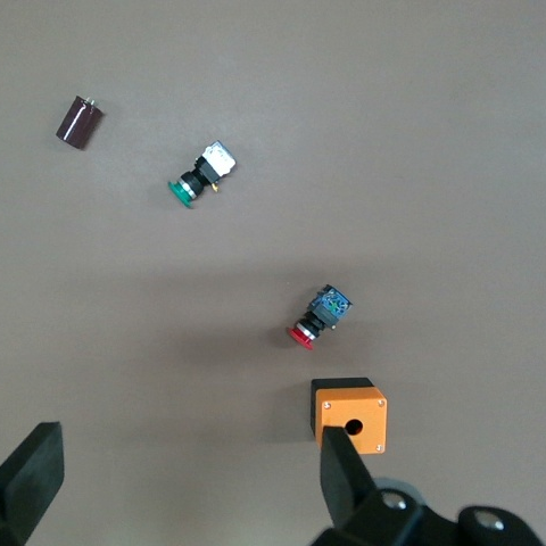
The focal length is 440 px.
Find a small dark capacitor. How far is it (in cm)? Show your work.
Location: (81, 120)
Edges: (68, 142), (93, 100)
Size in the image = √((93 - 68)² + (142 - 100)²) = 49 px
Actual size ≈ 5.4 cm
Depth = focal length · actual size / size in the image = 440 · 5.4 / 49 = 48.5 cm
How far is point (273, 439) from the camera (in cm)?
58.9
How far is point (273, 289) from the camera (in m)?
0.55
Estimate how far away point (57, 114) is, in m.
0.51
